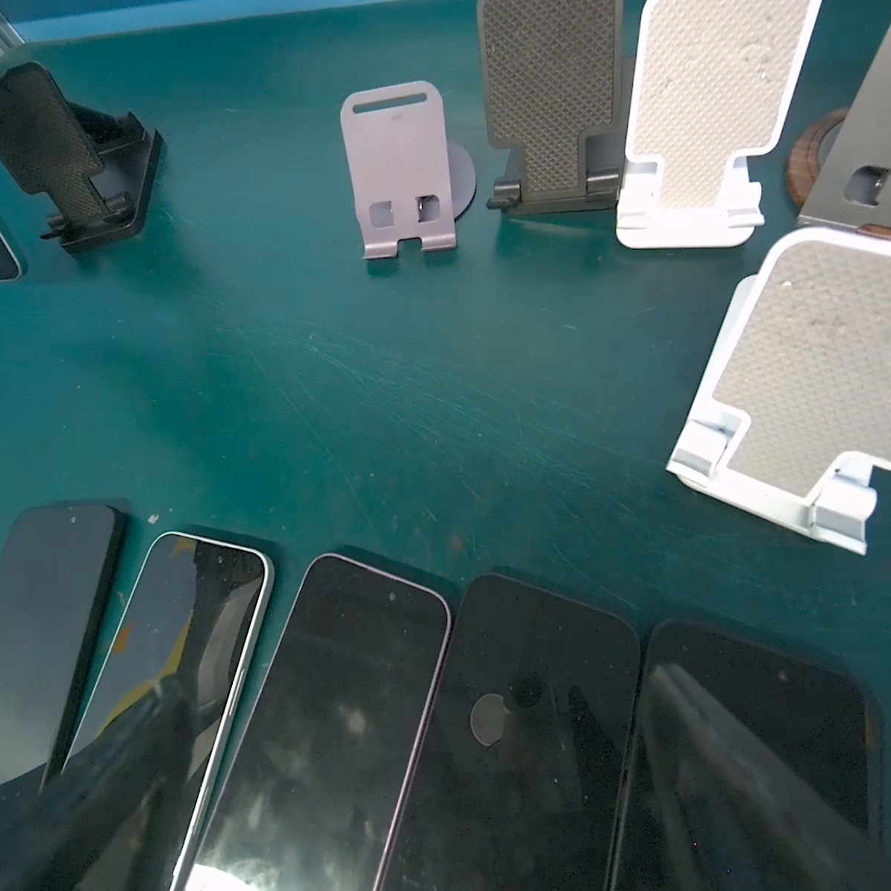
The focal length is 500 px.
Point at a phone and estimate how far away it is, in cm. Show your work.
Pixel: (317, 781)
Endpoints: (250, 719), (409, 780)
Size in the image = √((409 - 250)² + (780 - 719)²) = 170 px
True size ≈ 7.2 cm
Distance = focal length · true size / size in the image = 500 · 7.2 / 170 = 21.2 cm
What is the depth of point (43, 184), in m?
0.359
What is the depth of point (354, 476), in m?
0.258
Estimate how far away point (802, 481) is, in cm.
18.8
